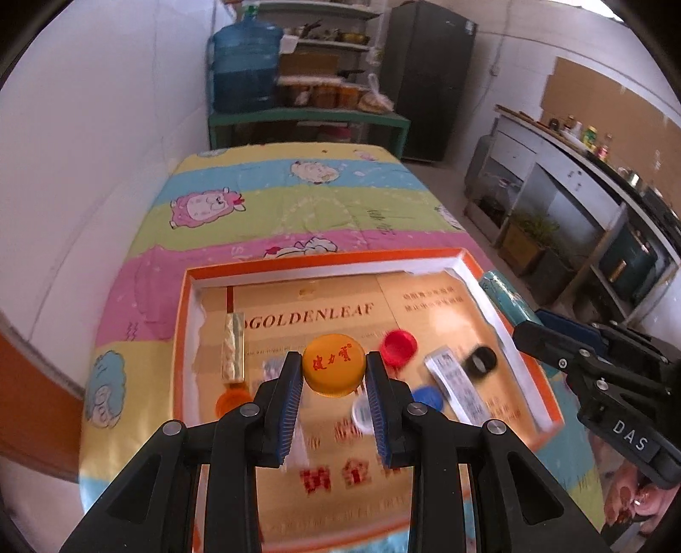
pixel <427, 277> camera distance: 11 inches
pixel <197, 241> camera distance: 11 inches
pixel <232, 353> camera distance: 7 inches
